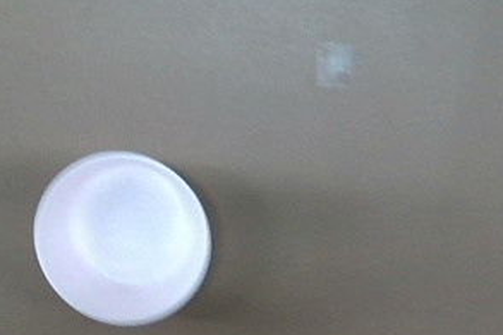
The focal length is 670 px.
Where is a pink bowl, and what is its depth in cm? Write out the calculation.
Location: (122, 239)
Endpoints: (57, 174), (186, 303)
Apparent size = sqrt((186 - 57)^2 + (303 - 174)^2) = 182 px
Physical size: about 12.9 cm
Distance from the camera = focal length * physical size / apparent size = 670 * 12.9 / 182 = 47.5 cm
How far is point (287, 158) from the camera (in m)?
0.490
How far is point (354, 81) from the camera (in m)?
0.477
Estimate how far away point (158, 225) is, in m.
0.499
